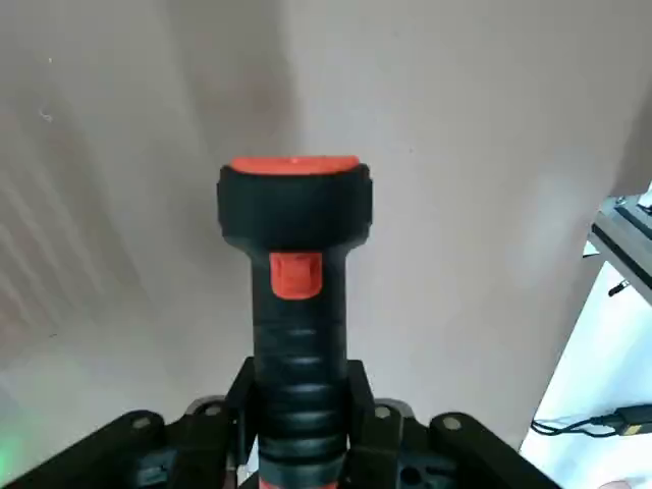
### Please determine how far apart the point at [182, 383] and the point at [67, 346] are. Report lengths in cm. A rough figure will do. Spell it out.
fourteen centimetres

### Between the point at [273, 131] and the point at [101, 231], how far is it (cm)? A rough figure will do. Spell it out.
eighteen centimetres

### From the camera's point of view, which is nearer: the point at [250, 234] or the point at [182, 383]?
the point at [250, 234]

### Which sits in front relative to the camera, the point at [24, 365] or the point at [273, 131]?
the point at [273, 131]

